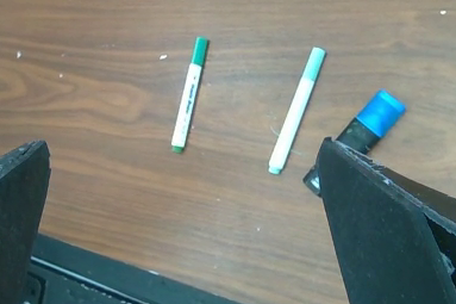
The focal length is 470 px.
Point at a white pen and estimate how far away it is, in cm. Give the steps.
Position in the image: (310, 75)
Edge pixels: (272, 173), (320, 47)
Size in pixels = sqrt((320 - 272)^2 + (173 - 47)^2) = 135 px
True size: about 12.4 cm
Depth = focal length * true size / size in pixels = 470 * 12.4 / 135 = 43.2 cm
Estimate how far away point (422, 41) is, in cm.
39.8
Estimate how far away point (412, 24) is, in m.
0.404
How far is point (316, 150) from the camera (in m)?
0.424
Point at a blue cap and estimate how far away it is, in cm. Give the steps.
Position in the image: (383, 111)
Edge pixels: (368, 128), (394, 98)
Size in pixels = sqrt((394 - 368)^2 + (128 - 98)^2) = 40 px
True size: about 3.2 cm
Depth = focal length * true size / size in pixels = 470 * 3.2 / 40 = 37.6 cm
